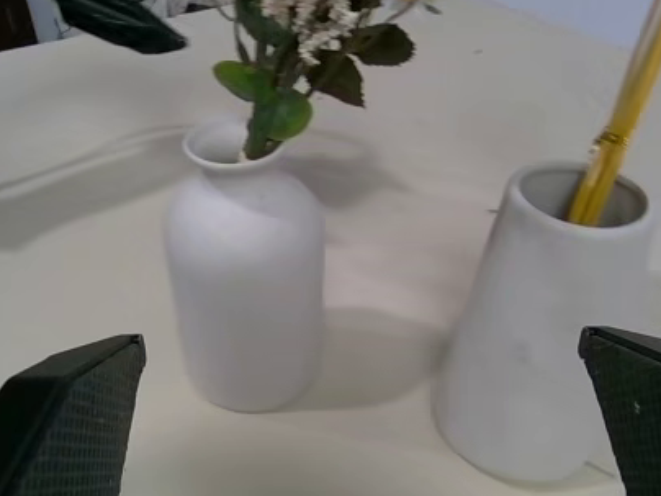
Prompt: i need the depth for the spot at pixel x=221, y=424
Response: Close to 12.7 inches.

Prompt: i need the depth for the spot at pixel x=521, y=182
Response: Close to 10.2 inches.

Prompt: i need the depth for the spot at pixel x=588, y=262
Response: Close to 9.2 inches.

Prompt: i need the depth for the spot at pixel x=321, y=15
Response: Close to 9.7 inches.

Prompt: i need the depth for the spot at pixel x=264, y=369
Response: Close to 12.2 inches.

Prompt: i need the depth for the spot at pixel x=342, y=470
Response: Close to 11.9 inches.

